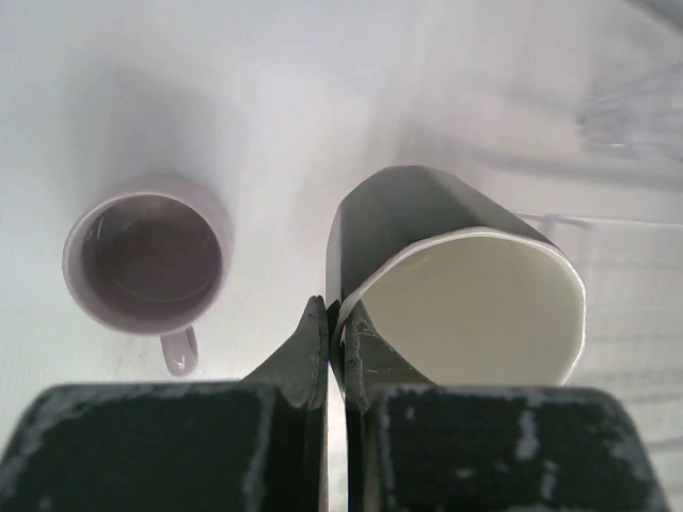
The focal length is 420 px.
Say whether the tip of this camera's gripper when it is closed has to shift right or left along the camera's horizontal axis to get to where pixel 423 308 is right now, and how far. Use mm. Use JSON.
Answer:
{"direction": "right", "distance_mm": 36}

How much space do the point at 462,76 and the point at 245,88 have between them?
7.49 inches

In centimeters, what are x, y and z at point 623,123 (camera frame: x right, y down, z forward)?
(29.1, -14.0, 42.9)

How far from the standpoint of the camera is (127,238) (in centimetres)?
31.2

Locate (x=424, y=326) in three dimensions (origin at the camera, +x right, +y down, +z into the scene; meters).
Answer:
(0.033, 0.029, 0.173)

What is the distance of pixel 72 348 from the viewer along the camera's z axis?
1.052 ft

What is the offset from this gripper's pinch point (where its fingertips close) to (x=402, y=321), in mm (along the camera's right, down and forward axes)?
(27, 9, 26)

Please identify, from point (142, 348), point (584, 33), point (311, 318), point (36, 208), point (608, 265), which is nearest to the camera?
point (311, 318)

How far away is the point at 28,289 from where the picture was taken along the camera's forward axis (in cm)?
30.4

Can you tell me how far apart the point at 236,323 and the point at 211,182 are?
119mm

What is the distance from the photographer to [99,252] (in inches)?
11.80

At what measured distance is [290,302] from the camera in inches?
14.31

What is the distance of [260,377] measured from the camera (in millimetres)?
81

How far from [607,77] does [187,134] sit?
40.6cm

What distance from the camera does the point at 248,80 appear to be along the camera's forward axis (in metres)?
0.319

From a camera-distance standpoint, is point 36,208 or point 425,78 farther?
point 425,78

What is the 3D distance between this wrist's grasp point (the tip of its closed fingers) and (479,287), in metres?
0.057

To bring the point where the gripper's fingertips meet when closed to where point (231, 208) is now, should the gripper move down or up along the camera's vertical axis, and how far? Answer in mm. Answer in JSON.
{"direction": "up", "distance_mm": 57}

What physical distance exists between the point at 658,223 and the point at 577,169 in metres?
0.139

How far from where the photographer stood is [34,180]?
0.292m

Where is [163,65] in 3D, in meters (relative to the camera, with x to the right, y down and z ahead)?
(-0.132, -0.140, 0.301)

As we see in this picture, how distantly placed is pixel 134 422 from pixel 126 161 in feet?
1.053

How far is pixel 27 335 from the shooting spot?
0.310 metres

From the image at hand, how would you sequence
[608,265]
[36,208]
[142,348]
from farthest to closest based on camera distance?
[608,265]
[142,348]
[36,208]

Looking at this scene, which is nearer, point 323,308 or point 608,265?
point 323,308

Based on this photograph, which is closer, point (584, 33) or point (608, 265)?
point (584, 33)

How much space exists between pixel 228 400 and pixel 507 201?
414 mm
